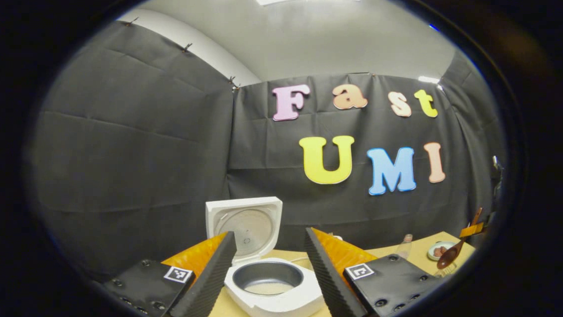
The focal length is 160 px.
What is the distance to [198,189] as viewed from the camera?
0.86 m

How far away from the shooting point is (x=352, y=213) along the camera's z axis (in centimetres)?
85.9

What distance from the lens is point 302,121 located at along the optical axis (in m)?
1.08

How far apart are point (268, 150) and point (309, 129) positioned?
325mm

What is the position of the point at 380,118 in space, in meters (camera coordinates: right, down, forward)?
(0.695, -0.315, 0.921)

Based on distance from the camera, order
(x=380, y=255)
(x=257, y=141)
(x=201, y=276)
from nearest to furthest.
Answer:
(x=201, y=276), (x=380, y=255), (x=257, y=141)

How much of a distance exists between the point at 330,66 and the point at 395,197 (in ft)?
8.54

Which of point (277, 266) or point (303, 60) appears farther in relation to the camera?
point (303, 60)

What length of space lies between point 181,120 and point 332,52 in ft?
8.18

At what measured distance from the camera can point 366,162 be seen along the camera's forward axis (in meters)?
0.90

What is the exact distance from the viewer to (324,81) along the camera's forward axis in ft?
3.65

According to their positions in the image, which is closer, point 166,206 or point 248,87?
point 166,206

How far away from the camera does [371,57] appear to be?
179.2 cm

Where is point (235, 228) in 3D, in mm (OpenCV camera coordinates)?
(-138, 245, 430)

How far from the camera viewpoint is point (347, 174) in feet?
2.98

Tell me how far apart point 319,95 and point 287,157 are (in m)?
0.59

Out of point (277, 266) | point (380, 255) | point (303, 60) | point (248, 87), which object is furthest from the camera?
point (303, 60)

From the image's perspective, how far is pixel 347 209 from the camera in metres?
0.87

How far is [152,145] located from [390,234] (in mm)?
1505

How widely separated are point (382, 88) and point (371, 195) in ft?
3.02

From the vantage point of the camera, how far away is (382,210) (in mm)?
811

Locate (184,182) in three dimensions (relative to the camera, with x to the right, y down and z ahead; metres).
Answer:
(-0.548, 0.155, 0.770)

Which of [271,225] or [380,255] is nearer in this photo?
[271,225]
